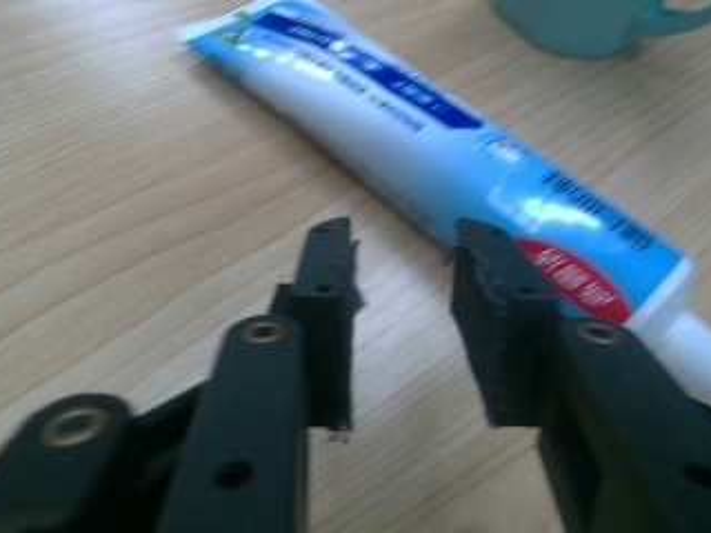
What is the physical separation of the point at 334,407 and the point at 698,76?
0.23m

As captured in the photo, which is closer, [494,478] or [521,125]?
[494,478]

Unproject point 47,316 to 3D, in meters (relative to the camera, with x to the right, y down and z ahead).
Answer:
(-0.088, 0.014, 0.141)

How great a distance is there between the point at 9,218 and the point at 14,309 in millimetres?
33

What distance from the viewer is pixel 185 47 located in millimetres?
197

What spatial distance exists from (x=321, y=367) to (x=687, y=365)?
94 mm

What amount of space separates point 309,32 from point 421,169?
0.08 m

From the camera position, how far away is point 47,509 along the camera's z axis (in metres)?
0.05

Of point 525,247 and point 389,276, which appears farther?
point 389,276

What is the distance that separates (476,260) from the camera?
9.2cm

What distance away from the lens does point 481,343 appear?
9.0cm

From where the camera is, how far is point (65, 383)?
0.434ft

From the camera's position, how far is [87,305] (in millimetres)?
143

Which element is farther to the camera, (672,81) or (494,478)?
(672,81)

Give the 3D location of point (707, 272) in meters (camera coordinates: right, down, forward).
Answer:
(0.120, 0.002, 0.158)

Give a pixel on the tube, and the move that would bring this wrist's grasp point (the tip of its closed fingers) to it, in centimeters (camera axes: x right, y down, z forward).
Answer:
[436, 143], offset (0.9, -3.7, 2.7)

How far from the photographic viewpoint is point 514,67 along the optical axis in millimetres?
203

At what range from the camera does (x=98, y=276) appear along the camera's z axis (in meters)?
0.15
